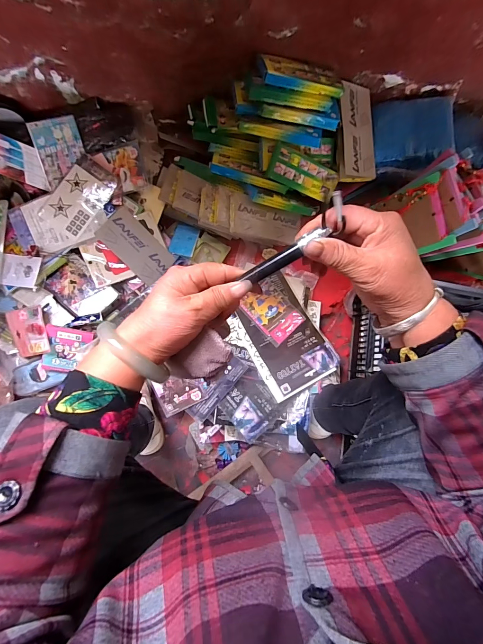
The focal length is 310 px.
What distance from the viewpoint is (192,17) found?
1.790 ft

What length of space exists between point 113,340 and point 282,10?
662 mm

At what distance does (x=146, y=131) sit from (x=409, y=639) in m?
0.863

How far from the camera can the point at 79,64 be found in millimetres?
604

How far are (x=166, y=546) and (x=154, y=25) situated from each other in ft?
2.543

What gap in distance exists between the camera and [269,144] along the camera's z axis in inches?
27.11

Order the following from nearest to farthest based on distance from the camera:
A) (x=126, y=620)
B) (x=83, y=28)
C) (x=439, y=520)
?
(x=126, y=620) → (x=439, y=520) → (x=83, y=28)

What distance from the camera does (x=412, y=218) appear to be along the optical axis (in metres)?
0.712

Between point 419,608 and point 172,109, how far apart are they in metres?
0.918

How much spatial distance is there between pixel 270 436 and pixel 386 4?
33.81 inches

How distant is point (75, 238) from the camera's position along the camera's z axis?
0.689 m

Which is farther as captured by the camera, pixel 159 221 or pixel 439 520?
pixel 159 221

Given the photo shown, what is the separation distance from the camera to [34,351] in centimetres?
66.0

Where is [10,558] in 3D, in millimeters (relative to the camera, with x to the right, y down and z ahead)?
(-152, 155, 204)

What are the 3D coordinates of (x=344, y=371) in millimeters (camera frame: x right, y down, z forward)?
(263, 128, 797)

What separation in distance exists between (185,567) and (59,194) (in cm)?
73.7

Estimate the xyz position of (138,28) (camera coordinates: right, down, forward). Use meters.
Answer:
(-0.184, -0.528, 0.558)

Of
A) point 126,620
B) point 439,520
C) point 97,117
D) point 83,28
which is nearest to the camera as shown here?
point 126,620

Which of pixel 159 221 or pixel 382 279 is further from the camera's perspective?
pixel 159 221

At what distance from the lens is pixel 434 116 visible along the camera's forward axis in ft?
2.523

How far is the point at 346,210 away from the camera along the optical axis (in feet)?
0.840

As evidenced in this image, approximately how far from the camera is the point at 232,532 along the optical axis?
0.249 meters

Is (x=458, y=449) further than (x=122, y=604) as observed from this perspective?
Yes
